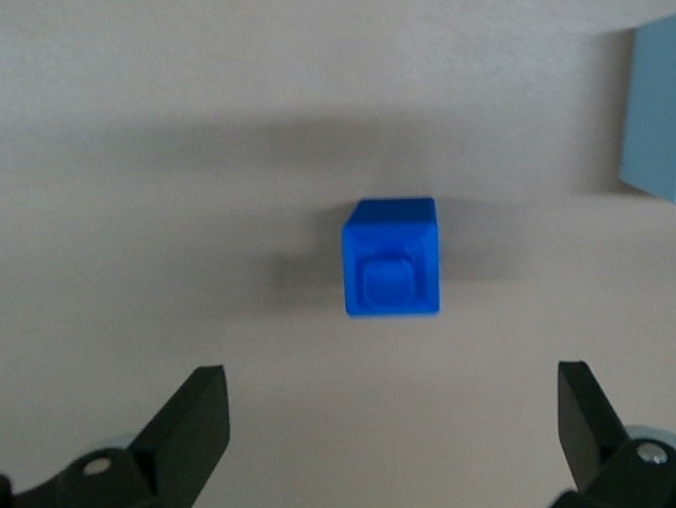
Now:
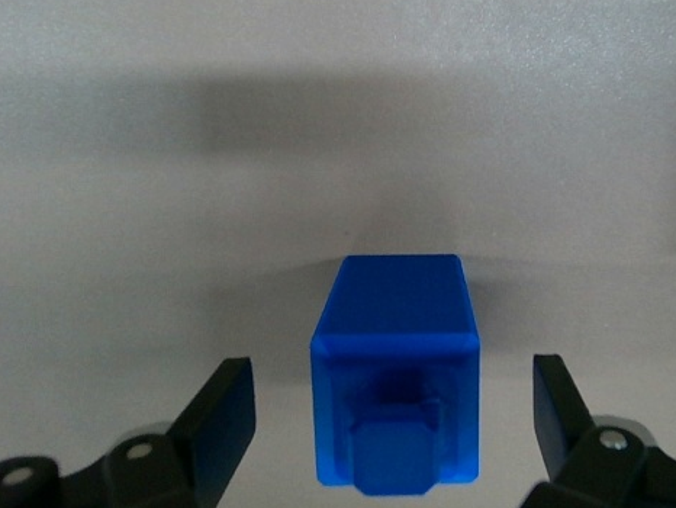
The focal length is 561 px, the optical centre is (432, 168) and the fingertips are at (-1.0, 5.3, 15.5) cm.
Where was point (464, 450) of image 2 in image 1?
[430, 291]
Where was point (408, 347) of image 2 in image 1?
[397, 228]
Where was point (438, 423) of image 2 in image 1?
[413, 265]
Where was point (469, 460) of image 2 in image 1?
[433, 298]
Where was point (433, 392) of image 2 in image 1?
[410, 252]
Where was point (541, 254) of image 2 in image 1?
[488, 197]
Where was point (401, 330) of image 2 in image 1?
[393, 221]
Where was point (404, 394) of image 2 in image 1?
[394, 254]
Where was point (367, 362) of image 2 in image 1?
[373, 238]
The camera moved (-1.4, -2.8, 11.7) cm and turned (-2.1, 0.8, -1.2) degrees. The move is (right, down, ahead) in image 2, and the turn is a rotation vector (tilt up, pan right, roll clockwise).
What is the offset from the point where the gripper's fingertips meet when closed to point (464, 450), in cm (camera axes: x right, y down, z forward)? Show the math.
In image 1: (430, 291)
Lens distortion: small
With the camera's turn undone = (430, 291) rotated by (2.1, -0.8, 1.2) degrees = (420, 269)
Parallax in y = 269 - 450 = -181 px
Pixels from centre = 269 - 168 = 101 px
Depth = (focal length * move down - pixels from centre * move ahead) / parallax = (561 * (-2.8) - 101 * 11.7) / (-181) = (-1570.8 - 1181.7) / (-181) = -2752.5 / (-181) = 15.2 cm
Right of the camera = (x - centre x) * depth / focal length = (464 - 432) * 15.2 / 561 = 0.9 cm
Down from the camera = (y - centre y) * depth / focal length = (450 - 168) * 15.2 / 561 = 7.6 cm
From the fingertips = (right, down, depth) - fingertips = (0.9, 7.6, 15.2) - (-1.0, 5.3, 15.5) = (1.9, 2.3, -0.3) cm
Between the fingers? no
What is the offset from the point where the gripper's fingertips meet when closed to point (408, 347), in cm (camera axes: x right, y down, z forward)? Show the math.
In image 1: (397, 228)
Lens distortion: small
With the camera's turn undone = (397, 228) rotated by (2.1, -0.8, 1.2) degrees = (388, 206)
Parallax in y = 206 - 347 = -141 px
Pixels from centre = 206 - 168 = 38 px
Depth = (focal length * move down - pixels from centre * move ahead) / parallax = (561 * (-2.8) - 38 * 11.7) / (-141) = (-1570.8 - 444.6) / (-141) = -2015.4 / (-141) = 14.3 cm
Right of the camera = (x - centre x) * depth / focal length = (408 - 432) * 14.3 / 561 = -0.6 cm
Down from the camera = (y - centre y) * depth / focal length = (347 - 168) * 14.3 / 561 = 4.6 cm
From the fingertips = (right, down, depth) - fingertips = (-0.6, 4.6, 14.3) - (-1.0, 5.3, 15.5) = (0.4, -0.7, -1.2) cm
Between the fingers? yes
